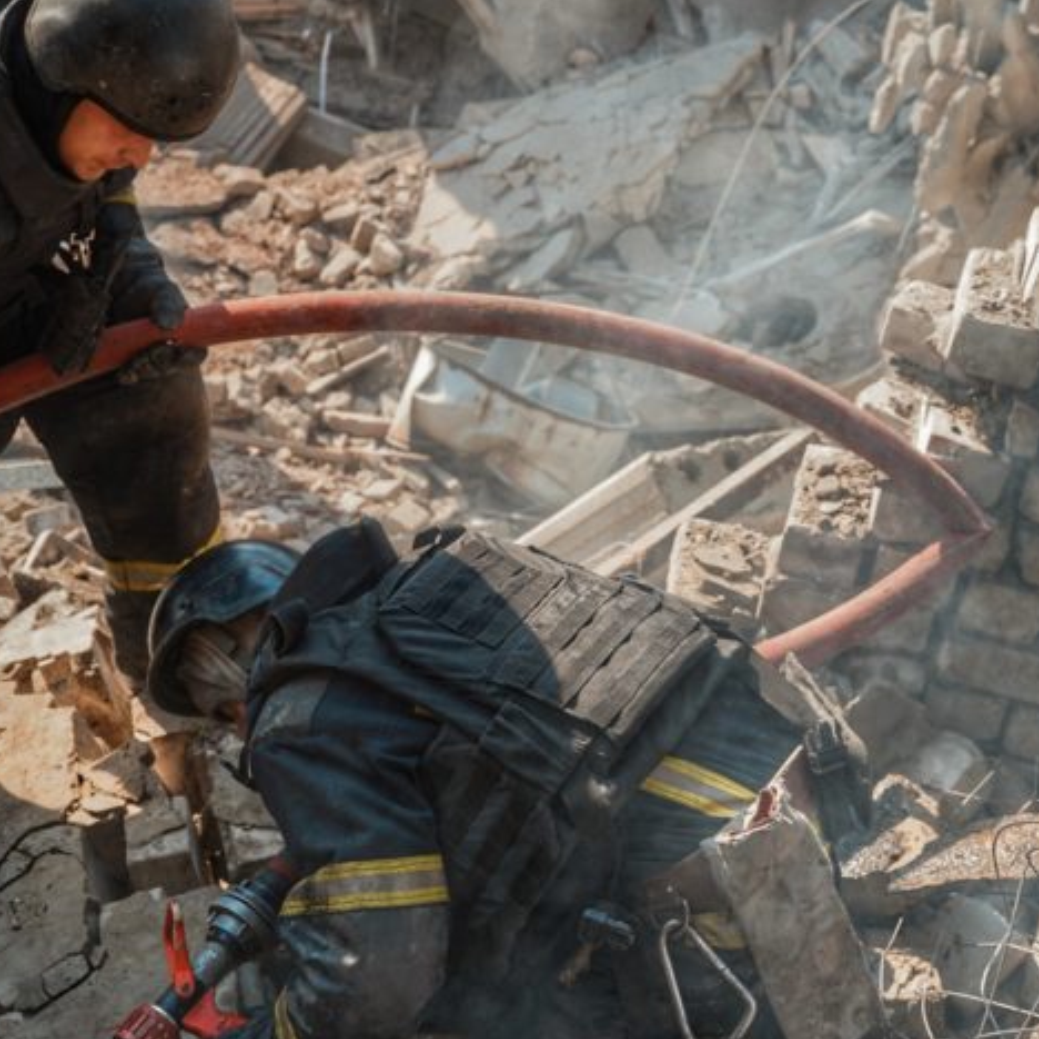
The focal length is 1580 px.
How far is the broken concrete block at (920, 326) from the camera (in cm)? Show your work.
Edges: (923, 281), (924, 373)
Actual size ≈ 21.9 cm
Apparent size = √((924 − 923)² + (373 − 281)²) = 92 px
Distance from the camera = focal length × actual size ÷ apparent size = 1580 × 21.9 ÷ 92 = 376.1 cm
